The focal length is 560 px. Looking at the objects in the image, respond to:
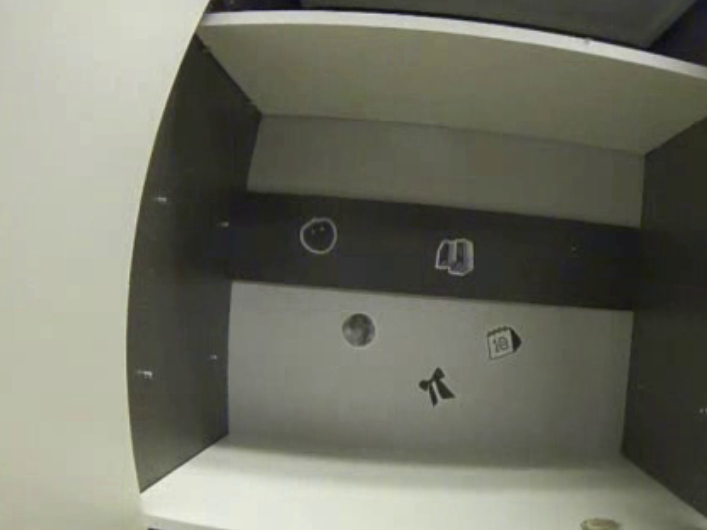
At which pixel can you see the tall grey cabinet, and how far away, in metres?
(448, 196), 0.650 metres

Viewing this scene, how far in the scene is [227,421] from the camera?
667mm

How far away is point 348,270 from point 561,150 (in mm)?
312

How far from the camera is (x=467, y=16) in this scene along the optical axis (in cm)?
65.5

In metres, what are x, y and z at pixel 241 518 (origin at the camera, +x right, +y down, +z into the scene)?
(-0.113, 0.226, 0.407)

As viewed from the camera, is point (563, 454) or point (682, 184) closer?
point (682, 184)

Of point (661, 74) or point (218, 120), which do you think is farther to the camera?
point (218, 120)

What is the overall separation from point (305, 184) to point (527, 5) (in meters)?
0.372

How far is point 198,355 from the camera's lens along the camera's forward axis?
0.578 meters

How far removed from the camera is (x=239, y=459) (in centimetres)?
56.7

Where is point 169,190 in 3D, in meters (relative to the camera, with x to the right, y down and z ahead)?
(-0.174, -0.076, 0.480)

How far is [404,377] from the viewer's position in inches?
25.41

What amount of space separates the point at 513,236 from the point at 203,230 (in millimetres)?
360

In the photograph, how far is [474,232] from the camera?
0.641 m

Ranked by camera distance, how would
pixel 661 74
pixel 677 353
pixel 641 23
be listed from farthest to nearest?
pixel 641 23, pixel 677 353, pixel 661 74

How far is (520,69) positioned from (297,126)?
0.316m

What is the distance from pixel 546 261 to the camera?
24.65 inches

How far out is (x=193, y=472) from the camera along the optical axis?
508 mm
